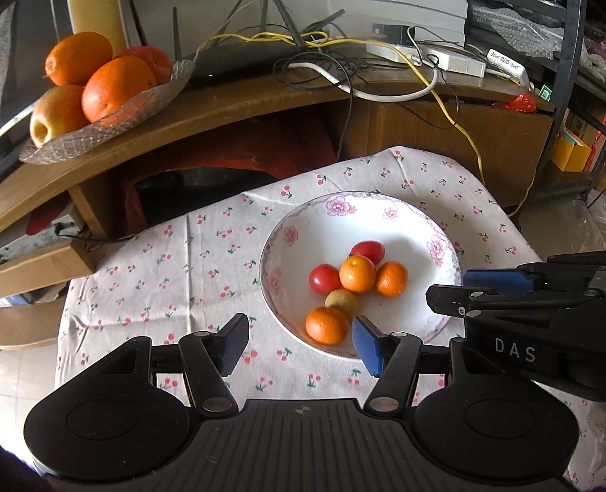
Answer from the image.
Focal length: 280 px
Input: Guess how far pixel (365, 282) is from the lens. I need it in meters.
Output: 0.235 m
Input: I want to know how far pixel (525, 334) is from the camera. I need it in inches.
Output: 2.8 in
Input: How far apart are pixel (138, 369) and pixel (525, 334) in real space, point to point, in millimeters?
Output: 125 mm
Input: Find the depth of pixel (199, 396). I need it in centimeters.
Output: 6.4 cm
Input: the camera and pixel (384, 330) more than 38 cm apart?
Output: no
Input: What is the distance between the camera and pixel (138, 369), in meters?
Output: 0.069 m
